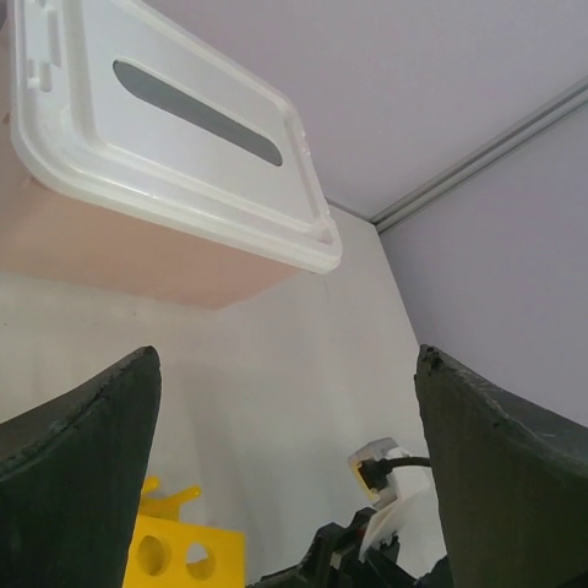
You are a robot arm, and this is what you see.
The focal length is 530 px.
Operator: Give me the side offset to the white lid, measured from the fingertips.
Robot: 3 inches left.
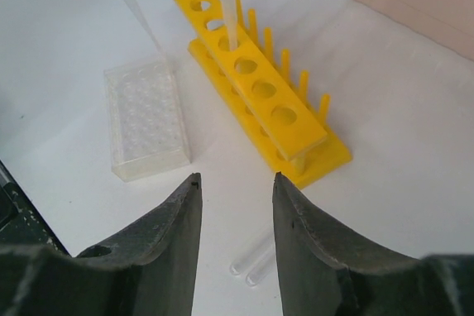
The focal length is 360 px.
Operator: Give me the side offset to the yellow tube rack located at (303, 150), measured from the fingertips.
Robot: 2 inches right.
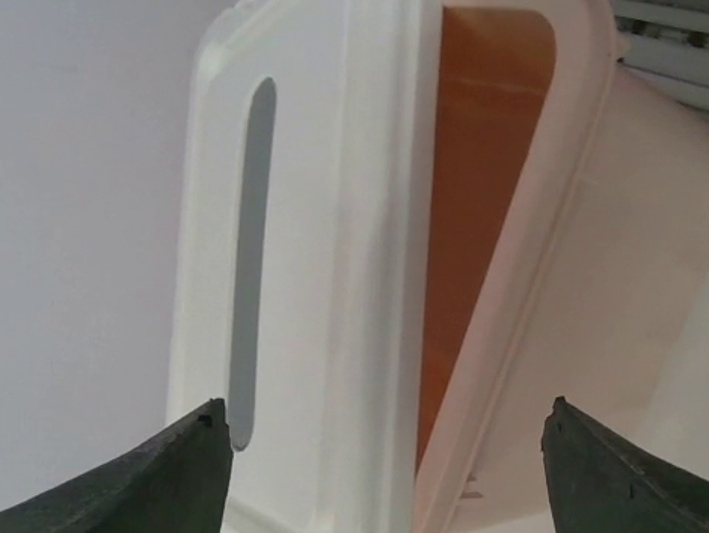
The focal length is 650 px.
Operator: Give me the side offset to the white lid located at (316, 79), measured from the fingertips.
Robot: 1 inch left.
